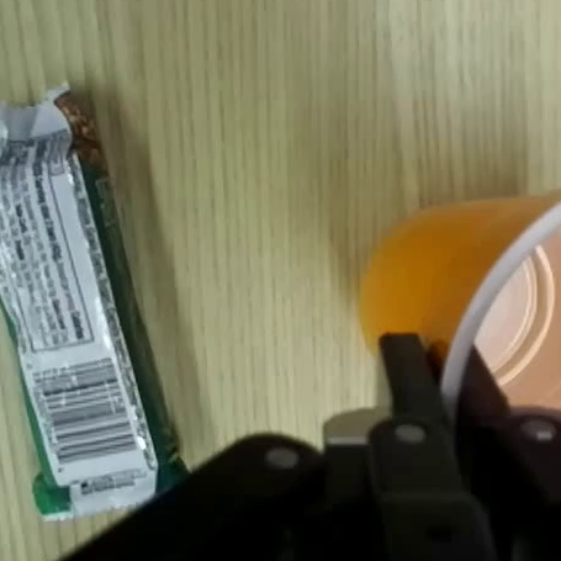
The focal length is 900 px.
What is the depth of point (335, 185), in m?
0.29
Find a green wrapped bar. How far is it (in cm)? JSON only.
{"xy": [63, 319], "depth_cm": 27.4}
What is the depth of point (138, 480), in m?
0.29
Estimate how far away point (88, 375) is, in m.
0.28
